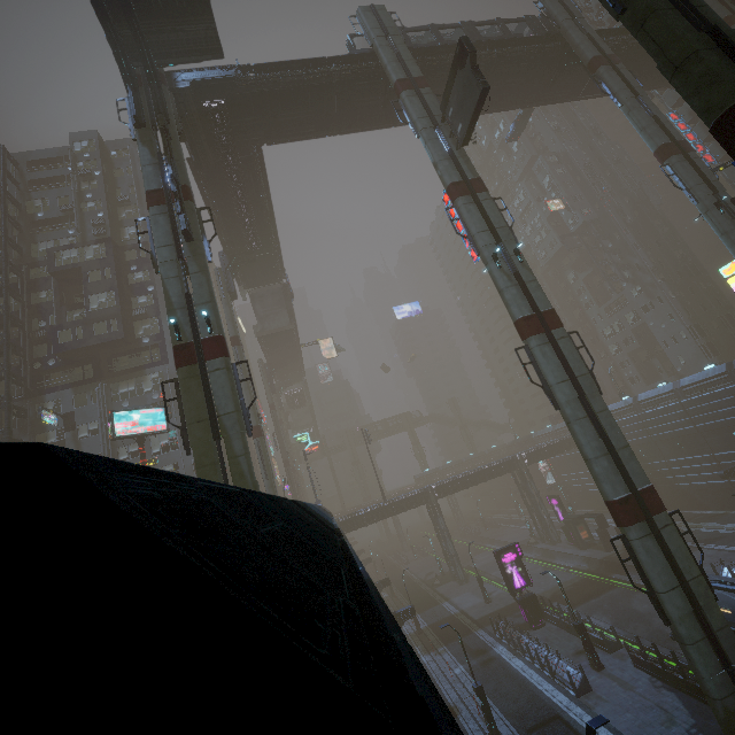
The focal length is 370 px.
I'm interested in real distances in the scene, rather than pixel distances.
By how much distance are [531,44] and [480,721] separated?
47431 mm

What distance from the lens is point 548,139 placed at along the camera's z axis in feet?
213

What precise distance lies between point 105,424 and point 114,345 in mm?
7625

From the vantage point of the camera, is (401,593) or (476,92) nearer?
(476,92)

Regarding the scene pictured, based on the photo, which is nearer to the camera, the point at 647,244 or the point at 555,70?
the point at 555,70

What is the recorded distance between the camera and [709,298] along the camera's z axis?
5416 centimetres

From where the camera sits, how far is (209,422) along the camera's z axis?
15.2 metres

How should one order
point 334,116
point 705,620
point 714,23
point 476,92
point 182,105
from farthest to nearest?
point 334,116
point 182,105
point 476,92
point 705,620
point 714,23

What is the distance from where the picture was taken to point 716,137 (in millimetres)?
9117

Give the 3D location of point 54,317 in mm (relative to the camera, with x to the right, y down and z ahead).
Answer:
(-30337, -4843, 35625)

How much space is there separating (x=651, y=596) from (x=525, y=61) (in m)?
37.3

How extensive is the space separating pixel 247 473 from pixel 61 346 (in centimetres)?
3074

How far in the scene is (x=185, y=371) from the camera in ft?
51.3

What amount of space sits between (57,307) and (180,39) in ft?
92.9

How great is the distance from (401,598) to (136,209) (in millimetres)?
57481

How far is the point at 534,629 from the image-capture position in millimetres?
28766

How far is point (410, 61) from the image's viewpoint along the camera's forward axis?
2462 centimetres

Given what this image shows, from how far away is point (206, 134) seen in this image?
2644cm

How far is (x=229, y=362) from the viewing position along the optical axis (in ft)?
53.1

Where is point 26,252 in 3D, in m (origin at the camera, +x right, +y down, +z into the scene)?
(-35.47, -12.02, 38.28)

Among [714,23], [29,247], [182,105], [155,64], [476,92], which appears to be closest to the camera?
[714,23]

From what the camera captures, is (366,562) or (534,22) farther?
(366,562)

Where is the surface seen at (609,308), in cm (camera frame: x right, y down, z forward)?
(4189, -1025, 6369)
